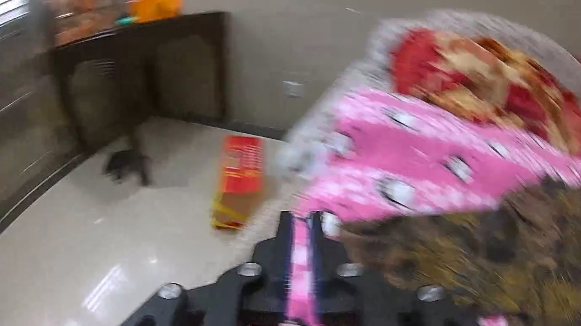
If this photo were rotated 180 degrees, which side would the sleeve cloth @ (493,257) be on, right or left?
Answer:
left
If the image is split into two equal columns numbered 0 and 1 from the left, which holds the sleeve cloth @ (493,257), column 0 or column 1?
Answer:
column 1
